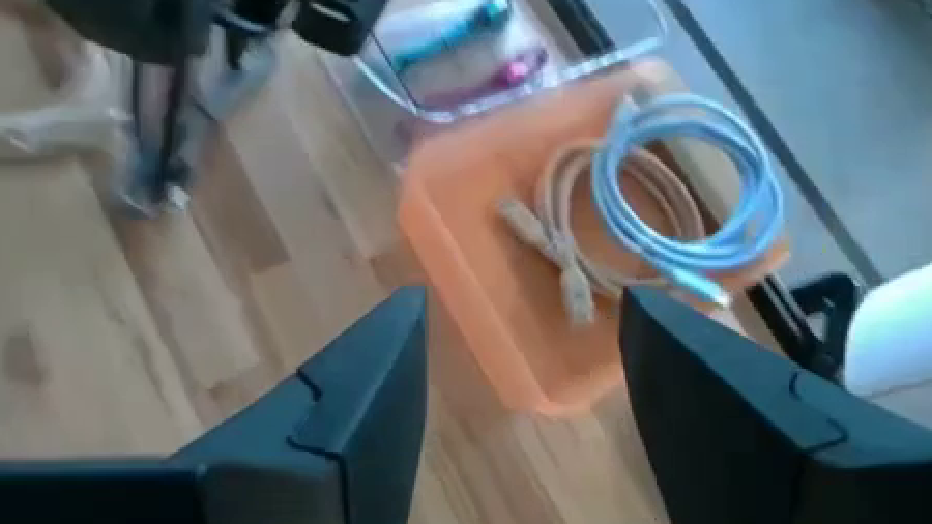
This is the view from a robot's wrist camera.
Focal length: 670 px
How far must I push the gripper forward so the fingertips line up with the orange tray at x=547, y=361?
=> ~0.304 m.
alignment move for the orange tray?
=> Right by 0.042 m, then down by 0.219 m.
